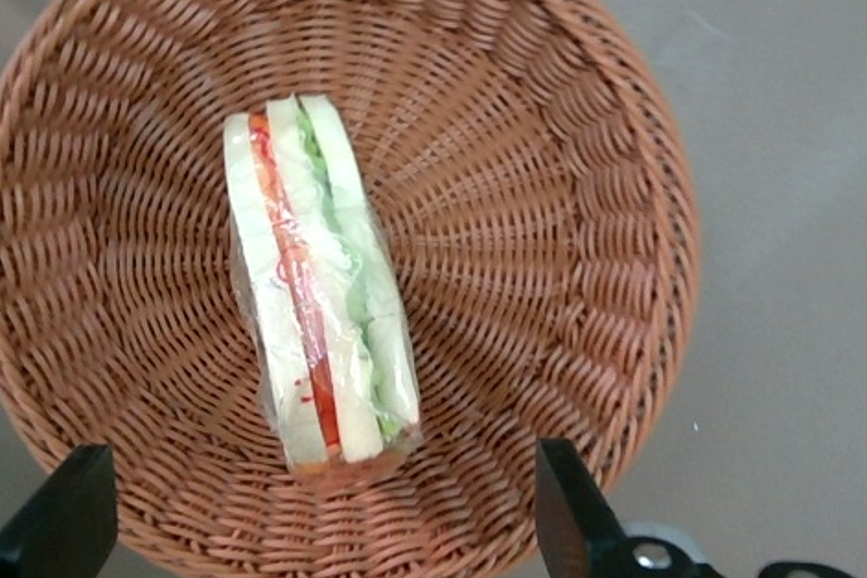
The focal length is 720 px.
In the camera picture, the vertical way to aim at the basket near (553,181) is up.
Getting the TCP in line with the sandwich takes 0.7 cm to the left and 0.6 cm up.
To be in line with the basket, the fingertips should slide 9.3 cm to the right.
Counting only the direction the gripper points, the basket is ahead of the jaw tips by 16.2 cm.
